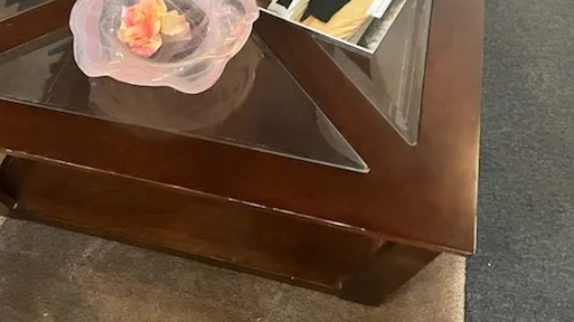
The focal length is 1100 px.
measured distance the glass triangular insert at pixel (206, 115) to the lower shelf of table at pixel (193, 226) ... 0.33 m
Distance (pixel (329, 212), the dark wood coffee table at pixel (276, 102)) ... 0.21 m
more remote of the dark wood coffee table at pixel (276, 102) and the lower shelf of table at pixel (193, 226) ... the lower shelf of table
the glass triangular insert at pixel (206, 115) depth ... 1.60 m
pixel (270, 59) camera depth ... 1.67 m
farther one between pixel (329, 212) and pixel (251, 30) ... pixel (251, 30)
